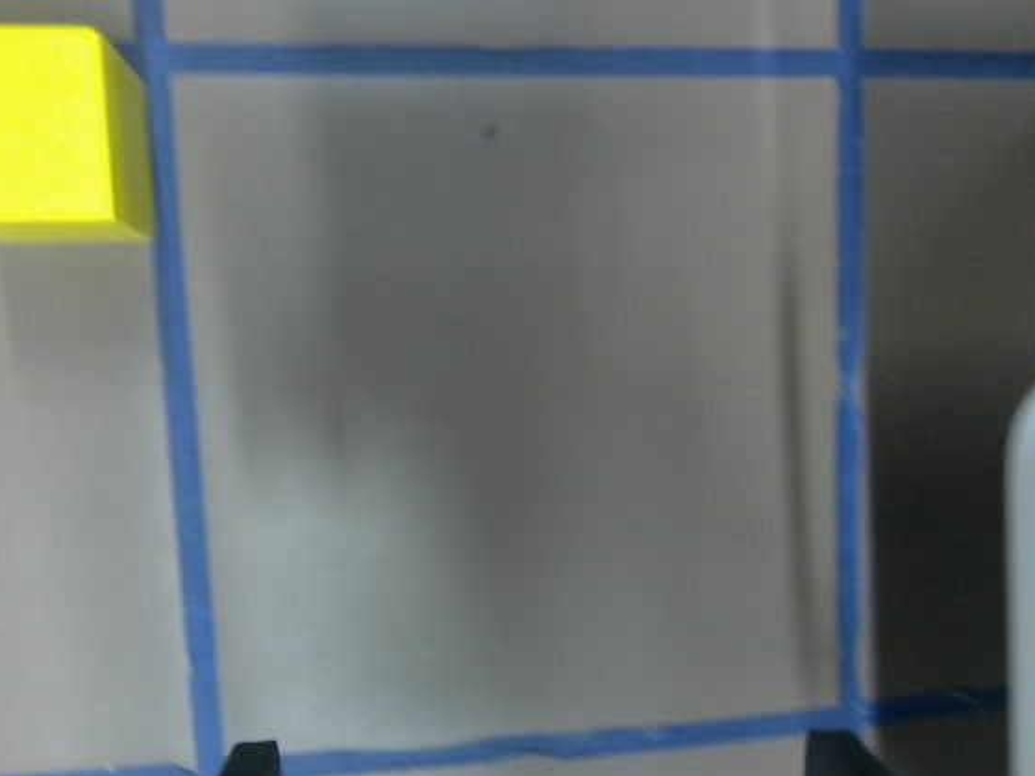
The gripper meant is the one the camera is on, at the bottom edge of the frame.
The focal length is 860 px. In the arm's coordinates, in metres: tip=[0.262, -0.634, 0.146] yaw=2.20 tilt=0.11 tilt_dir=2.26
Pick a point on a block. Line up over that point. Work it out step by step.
Block: at (26, 121)
Going straight down, the gripper lands at: (460, 569)
Offset right in the image ≈ -0.121 m
Offset up in the image ≈ 0.138 m
Image right, in the arm's axes = (cos(yaw), sin(yaw)) = (cos(2.20), sin(2.20)) = (-0.589, 0.808)
Image up, in the arm's axes = (-sin(yaw), cos(yaw)) = (-0.808, -0.589)
Move = offset right × image right + offset up × image up = -0.121 × (-0.589, 0.808) + 0.138 × (-0.808, -0.589) = (-0.040, -0.179) m
Goal = tip + move = (0.262, -0.634) + (-0.040, -0.179) = (0.222, -0.813) m
Distance to move = √((-0.040)² + (-0.179)²) = 0.183 m
Lined up to begin with (within 0.02 m)? 0.183 ≥ 0.02, so no
